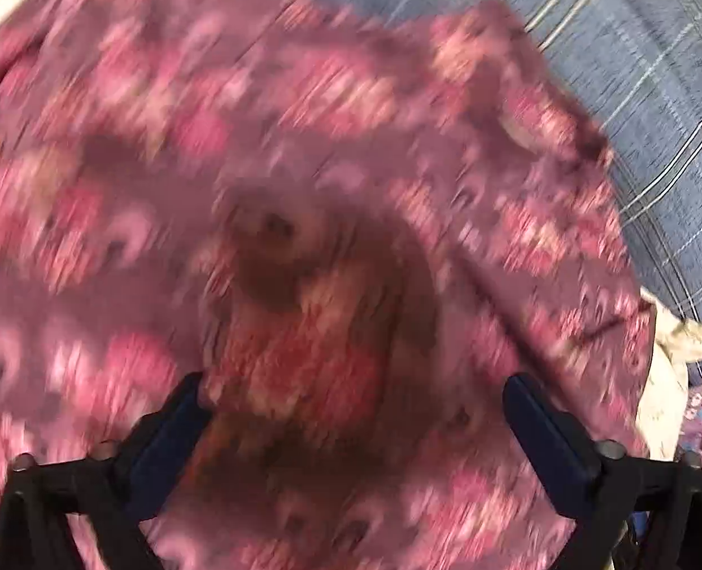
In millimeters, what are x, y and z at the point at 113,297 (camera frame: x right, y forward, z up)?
(-76, 93, -4)

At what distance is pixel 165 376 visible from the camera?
0.097 metres

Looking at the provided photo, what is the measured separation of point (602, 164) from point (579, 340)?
0.412 feet

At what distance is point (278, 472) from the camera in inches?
4.21

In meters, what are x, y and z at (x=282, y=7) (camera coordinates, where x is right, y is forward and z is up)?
(-0.037, 0.135, 0.144)

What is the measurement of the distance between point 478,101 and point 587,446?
0.564ft

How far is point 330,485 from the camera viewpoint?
111 millimetres

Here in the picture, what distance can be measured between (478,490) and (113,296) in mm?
164

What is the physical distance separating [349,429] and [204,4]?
20.3 cm

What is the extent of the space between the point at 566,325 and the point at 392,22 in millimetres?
195

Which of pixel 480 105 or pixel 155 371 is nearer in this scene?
pixel 155 371

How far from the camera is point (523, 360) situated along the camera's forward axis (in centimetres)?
15.1

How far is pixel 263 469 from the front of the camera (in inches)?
4.16

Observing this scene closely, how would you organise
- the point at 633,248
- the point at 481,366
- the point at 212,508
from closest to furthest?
the point at 212,508 → the point at 481,366 → the point at 633,248

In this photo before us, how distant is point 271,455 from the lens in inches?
4.25

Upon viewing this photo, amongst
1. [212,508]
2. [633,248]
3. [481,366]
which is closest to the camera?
[212,508]

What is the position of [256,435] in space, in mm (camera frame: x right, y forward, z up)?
(-32, 108, -51)

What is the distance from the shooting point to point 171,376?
0.321 ft

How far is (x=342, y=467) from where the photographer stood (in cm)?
11.4

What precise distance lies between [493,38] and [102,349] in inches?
9.20

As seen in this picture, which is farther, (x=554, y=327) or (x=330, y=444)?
(x=554, y=327)

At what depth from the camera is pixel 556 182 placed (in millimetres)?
181

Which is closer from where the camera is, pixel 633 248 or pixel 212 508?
pixel 212 508
